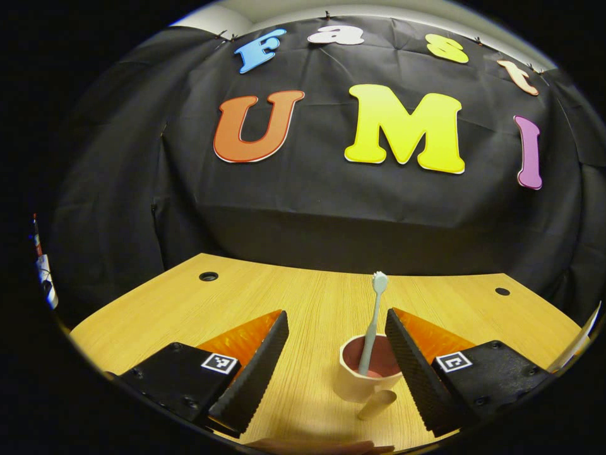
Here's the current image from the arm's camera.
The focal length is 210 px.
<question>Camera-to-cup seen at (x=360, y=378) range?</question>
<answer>About 5.0 inches.</answer>
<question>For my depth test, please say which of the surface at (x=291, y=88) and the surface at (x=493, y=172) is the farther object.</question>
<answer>The surface at (x=291, y=88).</answer>
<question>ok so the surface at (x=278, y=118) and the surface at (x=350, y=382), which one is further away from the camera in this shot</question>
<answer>The surface at (x=278, y=118).</answer>
